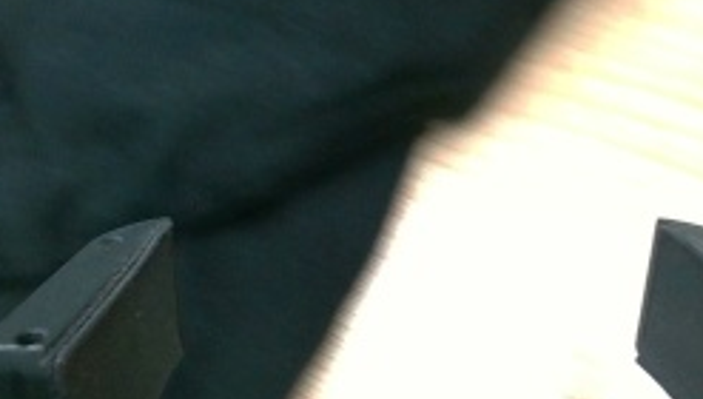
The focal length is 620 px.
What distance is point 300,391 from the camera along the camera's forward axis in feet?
0.429

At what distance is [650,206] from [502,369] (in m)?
0.051

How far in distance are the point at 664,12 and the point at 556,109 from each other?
42 mm

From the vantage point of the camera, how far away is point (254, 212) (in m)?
0.141

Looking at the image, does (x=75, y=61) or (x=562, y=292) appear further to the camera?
(x=75, y=61)

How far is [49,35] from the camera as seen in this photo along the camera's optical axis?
0.162 metres

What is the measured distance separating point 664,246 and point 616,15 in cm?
9.5

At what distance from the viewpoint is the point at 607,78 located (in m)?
0.155

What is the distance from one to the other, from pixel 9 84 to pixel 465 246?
4.78 inches

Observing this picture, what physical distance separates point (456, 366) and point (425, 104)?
2.35 inches

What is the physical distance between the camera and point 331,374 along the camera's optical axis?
0.133 m

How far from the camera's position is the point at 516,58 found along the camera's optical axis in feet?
0.519

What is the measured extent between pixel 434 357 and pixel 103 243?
73mm

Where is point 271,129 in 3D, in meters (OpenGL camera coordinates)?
(-0.018, 0.015, -0.138)

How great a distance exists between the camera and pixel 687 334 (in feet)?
0.279

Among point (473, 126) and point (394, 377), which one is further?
point (473, 126)

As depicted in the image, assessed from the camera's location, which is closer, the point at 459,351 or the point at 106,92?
the point at 459,351

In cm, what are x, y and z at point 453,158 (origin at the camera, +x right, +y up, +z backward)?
(2.5, 1.0, -15.1)

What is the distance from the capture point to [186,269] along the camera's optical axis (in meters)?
0.140

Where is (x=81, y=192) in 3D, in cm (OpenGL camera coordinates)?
(-6.2, 0.2, -14.2)

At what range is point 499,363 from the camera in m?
0.129
